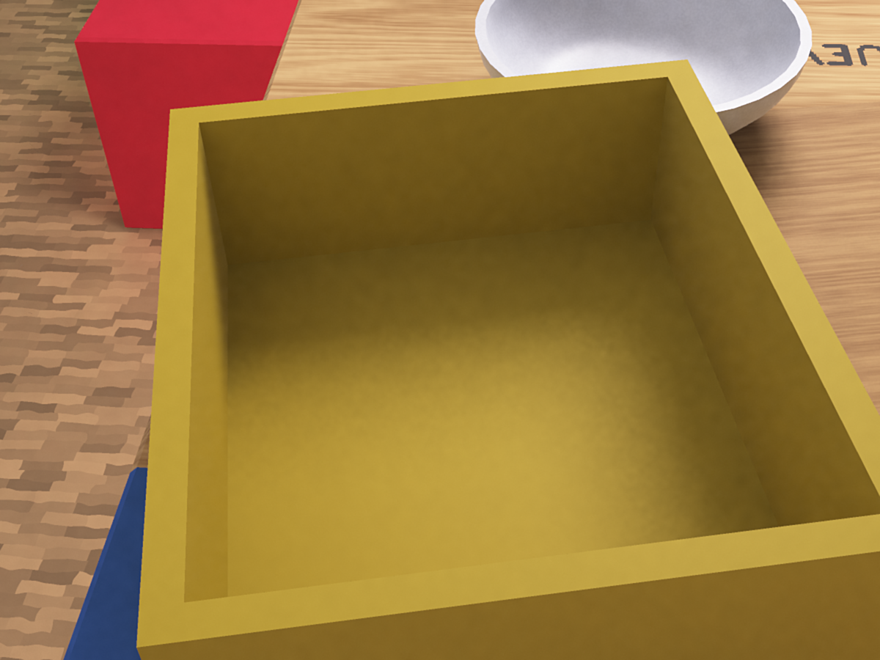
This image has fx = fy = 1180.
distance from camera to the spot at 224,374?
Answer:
27.0 cm
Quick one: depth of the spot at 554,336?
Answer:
28.2 cm
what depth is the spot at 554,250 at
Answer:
30.4 cm
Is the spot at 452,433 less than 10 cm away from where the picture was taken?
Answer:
no
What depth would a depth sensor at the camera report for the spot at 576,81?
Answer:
28.2 cm
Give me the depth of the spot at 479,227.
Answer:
30.6 cm
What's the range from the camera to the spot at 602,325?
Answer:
28.4 cm
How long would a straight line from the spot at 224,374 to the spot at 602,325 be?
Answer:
9.0 cm
